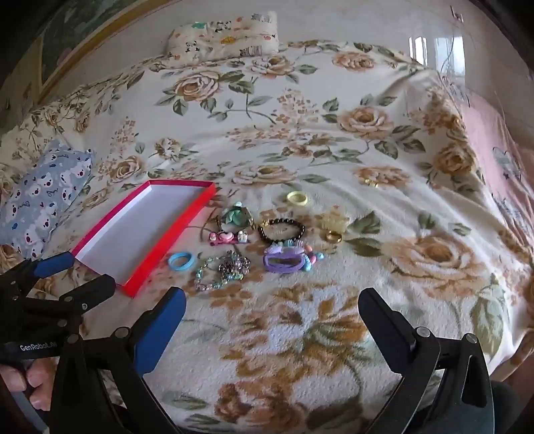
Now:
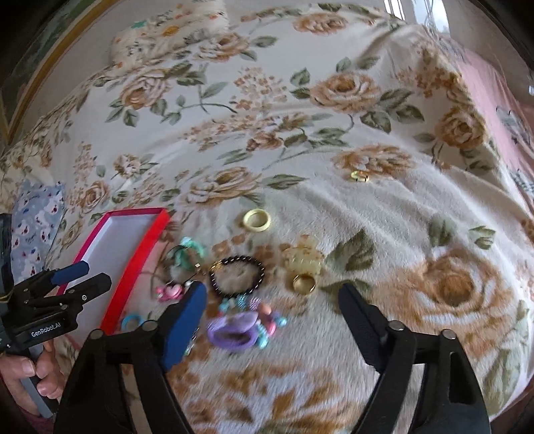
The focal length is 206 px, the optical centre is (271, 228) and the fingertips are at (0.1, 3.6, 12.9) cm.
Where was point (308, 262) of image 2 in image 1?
[339, 222]
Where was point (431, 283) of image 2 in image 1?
[420, 248]
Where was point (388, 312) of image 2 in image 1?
[392, 256]
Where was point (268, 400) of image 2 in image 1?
[315, 304]
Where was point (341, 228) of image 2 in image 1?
[358, 210]
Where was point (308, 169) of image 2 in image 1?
[333, 174]
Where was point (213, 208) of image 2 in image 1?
[258, 188]
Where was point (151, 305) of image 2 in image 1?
[200, 247]
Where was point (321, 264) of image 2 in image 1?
[344, 228]
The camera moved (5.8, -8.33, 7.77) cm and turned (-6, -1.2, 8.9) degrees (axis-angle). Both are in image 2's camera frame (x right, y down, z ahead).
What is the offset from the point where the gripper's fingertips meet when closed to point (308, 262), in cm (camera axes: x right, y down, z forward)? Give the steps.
In image 1: (339, 222)
Lens distortion: small
With the camera's turn undone = (339, 222) rotated by (6, 1.2, -8.9) degrees = (341, 189)
Shift in y = 189 − 262 = -73 px
Pixels from centre = 189 − 228 = -39 px
Depth = (focal length × move down − pixels from centre × move ahead) ÷ shift = (206 × (-8.33) − (-39) × 7.77) ÷ (-73) = (-1715.98 − (-303.03)) ÷ (-73) = -1412.95 ÷ (-73) = 19.4 cm
Right of the camera ≈ 3.7 cm
Down from the camera ≈ 3.3 cm
Offset = (right, down, depth) − fingertips = (3.7, 3.3, 19.4) − (0.1, 3.6, 12.9) = (3.6, -0.3, 6.5) cm
Would closing now pinch that exact spot? no
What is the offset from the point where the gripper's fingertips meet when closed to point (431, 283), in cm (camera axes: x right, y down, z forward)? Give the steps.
In image 1: (420, 248)
Lens distortion: too large to triangulate
Estimated depth ≈ 14.9 cm
Right of the camera ≈ 15.5 cm
Down from the camera ≈ 5.3 cm
Offset = (right, down, depth) − fingertips = (15.5, 5.3, 14.9) − (0.1, 3.6, 12.9) = (15.4, 1.7, 2.0) cm
Would closing now pinch that exact spot? no
